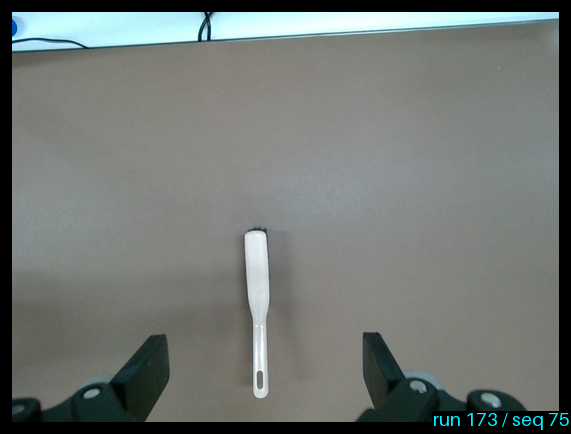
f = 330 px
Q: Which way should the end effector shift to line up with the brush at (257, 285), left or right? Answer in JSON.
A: {"estimate": "left"}
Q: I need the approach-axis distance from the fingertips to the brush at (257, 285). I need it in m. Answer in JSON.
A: {"estimate_m": 0.406}
